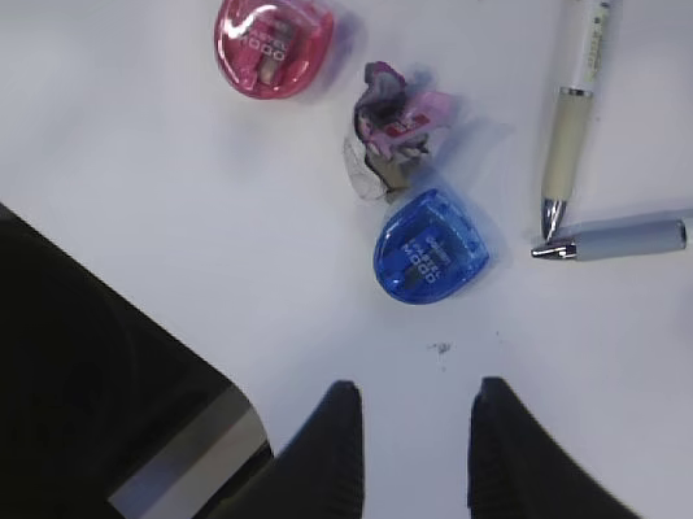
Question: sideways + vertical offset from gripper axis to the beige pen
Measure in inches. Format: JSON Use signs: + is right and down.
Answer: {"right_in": 2.5, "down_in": -2.0}

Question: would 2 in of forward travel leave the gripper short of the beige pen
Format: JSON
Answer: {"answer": true}

